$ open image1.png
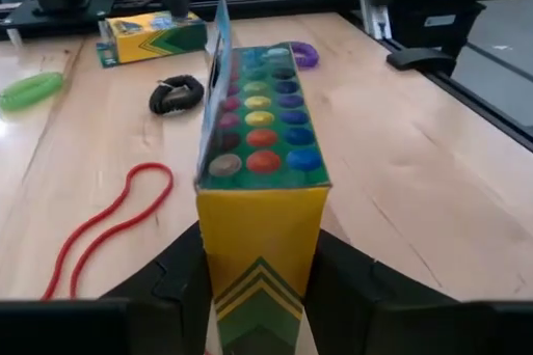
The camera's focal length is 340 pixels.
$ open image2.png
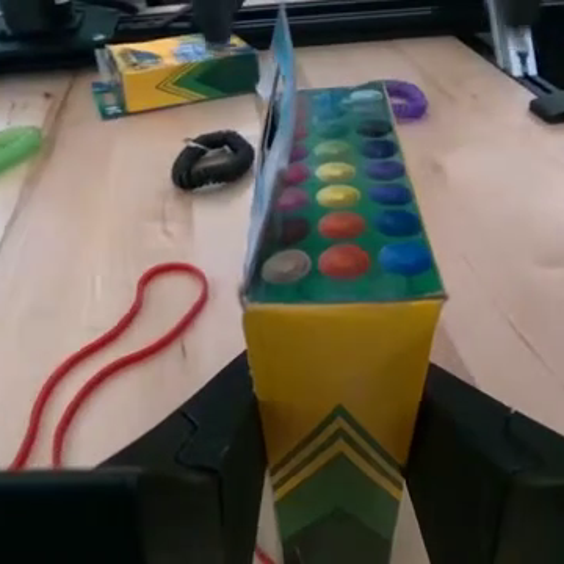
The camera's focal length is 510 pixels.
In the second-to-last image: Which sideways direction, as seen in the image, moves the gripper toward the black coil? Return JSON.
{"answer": "left"}

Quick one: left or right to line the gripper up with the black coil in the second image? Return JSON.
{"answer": "left"}

